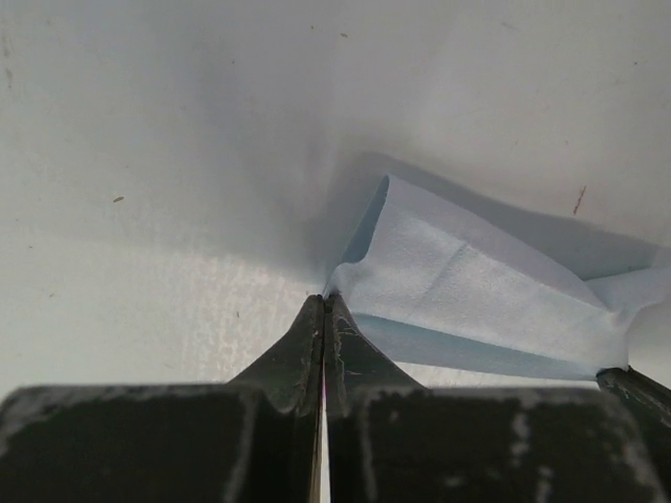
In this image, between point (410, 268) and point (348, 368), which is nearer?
point (348, 368)

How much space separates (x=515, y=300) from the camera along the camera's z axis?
17.5 centimetres

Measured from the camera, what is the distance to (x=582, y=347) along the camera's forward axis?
7.58 inches

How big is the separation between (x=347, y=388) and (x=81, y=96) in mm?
101

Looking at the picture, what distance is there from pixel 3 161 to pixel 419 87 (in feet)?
0.385

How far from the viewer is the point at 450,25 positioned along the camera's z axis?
0.122 m

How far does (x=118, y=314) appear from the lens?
15.3 cm

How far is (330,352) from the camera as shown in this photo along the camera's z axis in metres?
0.096

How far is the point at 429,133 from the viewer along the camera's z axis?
0.137 metres

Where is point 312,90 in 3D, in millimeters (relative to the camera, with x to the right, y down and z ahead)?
(-6, -45, 125)

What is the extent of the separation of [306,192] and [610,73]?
0.099 metres

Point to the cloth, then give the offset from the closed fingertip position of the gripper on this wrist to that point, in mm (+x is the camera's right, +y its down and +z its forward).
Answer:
[469, 283], offset (53, -6, 17)

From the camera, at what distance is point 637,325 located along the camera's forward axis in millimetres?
201

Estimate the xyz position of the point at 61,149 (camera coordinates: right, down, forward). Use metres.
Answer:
(-0.075, -0.028, 0.122)

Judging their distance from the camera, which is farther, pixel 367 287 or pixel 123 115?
pixel 367 287

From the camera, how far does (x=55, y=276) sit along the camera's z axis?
14.1 centimetres

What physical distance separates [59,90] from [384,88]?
86 millimetres

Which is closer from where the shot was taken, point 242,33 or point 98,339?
point 242,33
